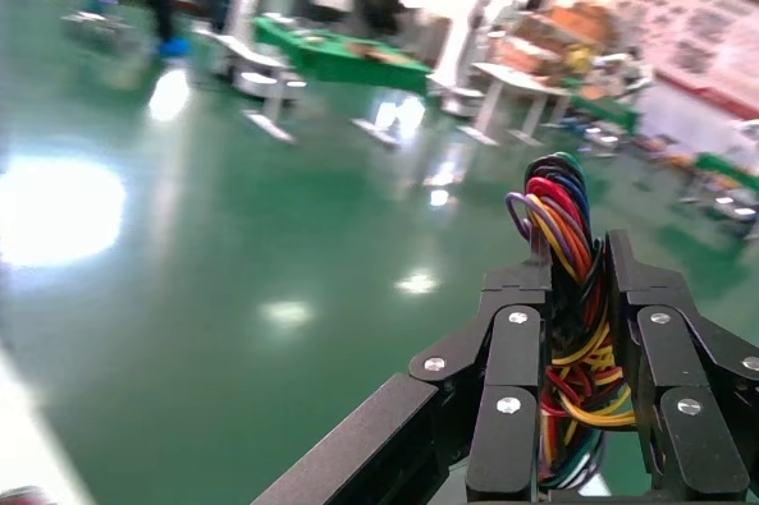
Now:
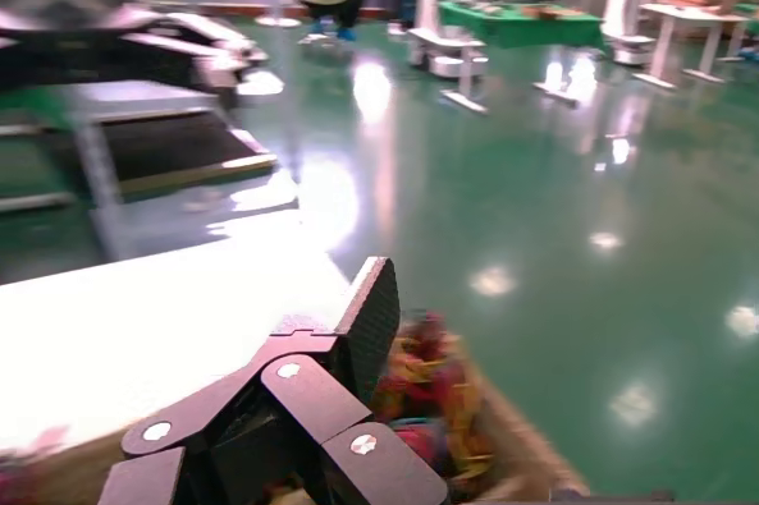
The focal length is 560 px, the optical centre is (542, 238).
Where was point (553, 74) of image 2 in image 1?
[376, 112]
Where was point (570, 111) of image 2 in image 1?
[386, 154]
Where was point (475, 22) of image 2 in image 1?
[291, 48]
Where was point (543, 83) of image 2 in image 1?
[362, 120]
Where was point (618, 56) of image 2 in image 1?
[446, 105]
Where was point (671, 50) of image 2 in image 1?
[498, 108]
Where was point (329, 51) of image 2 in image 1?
[106, 37]
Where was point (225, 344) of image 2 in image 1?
out of view
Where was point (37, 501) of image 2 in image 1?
out of view
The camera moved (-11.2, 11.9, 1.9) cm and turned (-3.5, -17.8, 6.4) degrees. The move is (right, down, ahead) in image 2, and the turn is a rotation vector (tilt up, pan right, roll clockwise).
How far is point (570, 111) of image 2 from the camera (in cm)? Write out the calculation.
In image 1: (386, 154)
Lens distortion: small
Corrected for the turn = (386, 154) rotated by (3.5, 17.8, -6.4) degrees = (553, 130)
Disparity in y = 130 - 111 = 19 px
Pixels from centre = 130 - 238 = -108 px
Depth = (focal length × move down - pixels from centre × move ahead) / disparity = (560 × 11.9 - (-108) × 1.9) / 19 = (6664 - (-205.2)) / 19 = 6869.2 / 19 = 361.5 cm
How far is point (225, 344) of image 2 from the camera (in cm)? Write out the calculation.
In image 1: out of view, so can't triangulate
Depth by eye ≈ 77.0 cm
